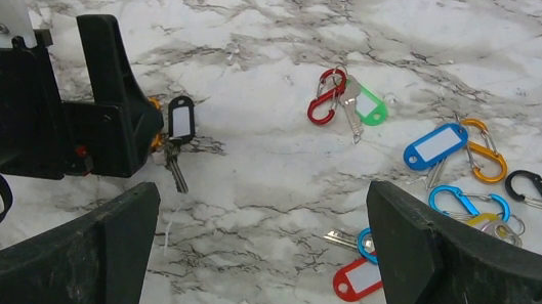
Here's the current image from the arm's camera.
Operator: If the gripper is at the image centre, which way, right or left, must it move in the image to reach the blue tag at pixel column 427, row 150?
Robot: Right
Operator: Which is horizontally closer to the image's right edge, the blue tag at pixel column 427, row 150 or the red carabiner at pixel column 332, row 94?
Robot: The blue tag
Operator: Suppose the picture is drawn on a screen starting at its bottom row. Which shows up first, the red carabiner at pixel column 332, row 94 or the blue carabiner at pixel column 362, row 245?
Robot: The blue carabiner
